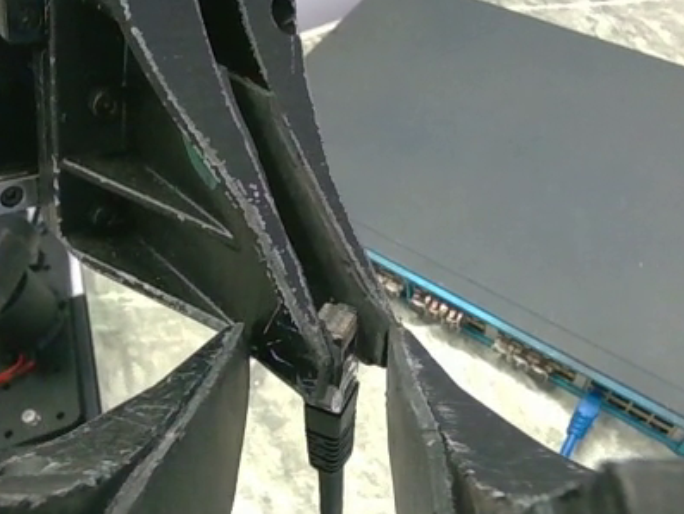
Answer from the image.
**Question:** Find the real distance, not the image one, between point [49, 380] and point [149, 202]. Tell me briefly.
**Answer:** From point [49, 380] to point [149, 202] it is 418 mm.

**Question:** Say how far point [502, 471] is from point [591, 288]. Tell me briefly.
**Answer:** The direct distance between point [502, 471] and point [591, 288] works out to 417 mm.

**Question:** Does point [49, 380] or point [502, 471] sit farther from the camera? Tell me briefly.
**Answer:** Between point [49, 380] and point [502, 471], the one lying at greater depth is point [49, 380].

